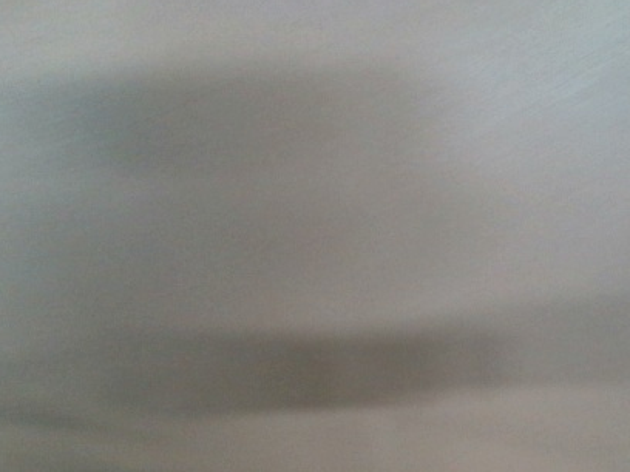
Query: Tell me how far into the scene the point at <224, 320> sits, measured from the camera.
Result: The distance from the camera to the point at <224, 320> is 9.2 inches.
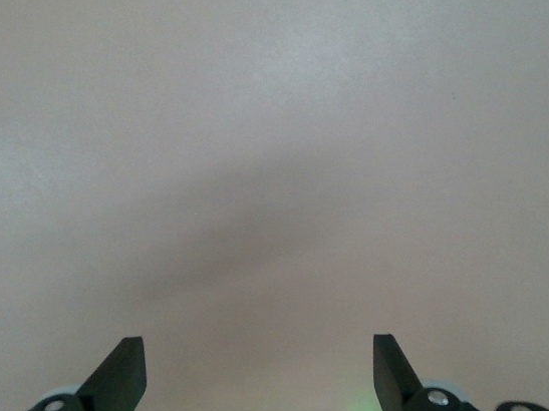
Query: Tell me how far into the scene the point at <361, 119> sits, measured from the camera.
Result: The distance from the camera to the point at <361, 119> is 22.7 inches.
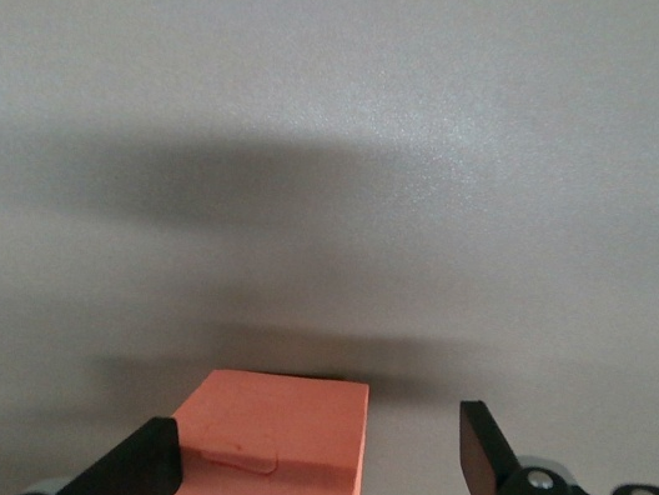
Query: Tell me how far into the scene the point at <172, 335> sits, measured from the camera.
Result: The distance from the camera to the point at <172, 335> is 7.6 inches.
